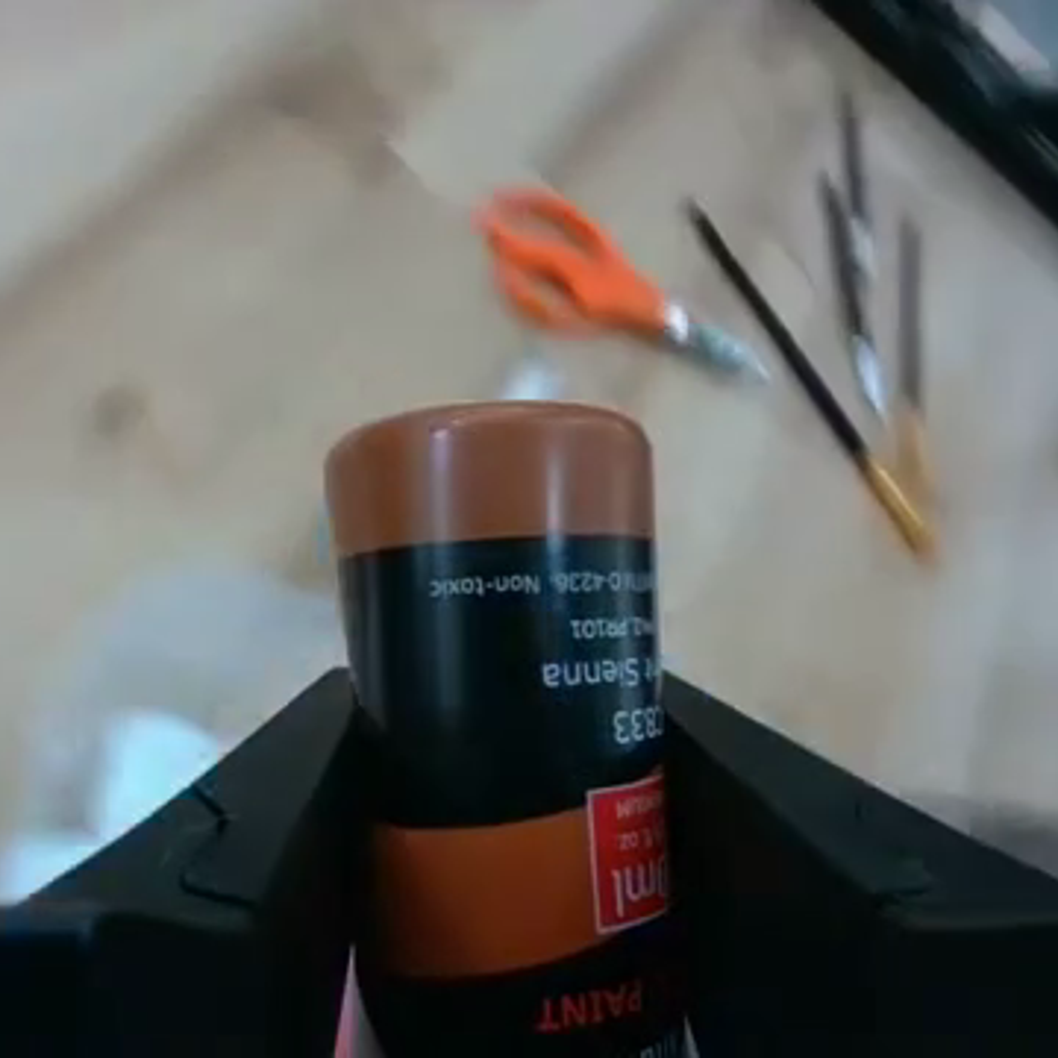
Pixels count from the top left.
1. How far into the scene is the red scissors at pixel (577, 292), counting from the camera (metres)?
approx. 0.353 metres
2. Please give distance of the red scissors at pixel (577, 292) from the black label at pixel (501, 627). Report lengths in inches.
approx. 11.6 inches
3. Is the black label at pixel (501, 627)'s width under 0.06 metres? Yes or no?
yes
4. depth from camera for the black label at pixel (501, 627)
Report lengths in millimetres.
approx. 80 millimetres
